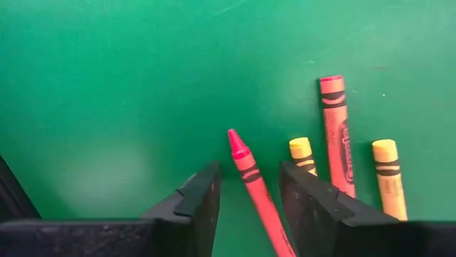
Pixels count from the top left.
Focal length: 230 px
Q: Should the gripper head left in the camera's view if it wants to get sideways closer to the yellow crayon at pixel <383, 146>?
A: no
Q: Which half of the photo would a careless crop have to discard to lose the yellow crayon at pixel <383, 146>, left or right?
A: right
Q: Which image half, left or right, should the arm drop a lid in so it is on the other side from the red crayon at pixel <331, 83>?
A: left
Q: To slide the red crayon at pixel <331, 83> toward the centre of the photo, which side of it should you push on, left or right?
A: right
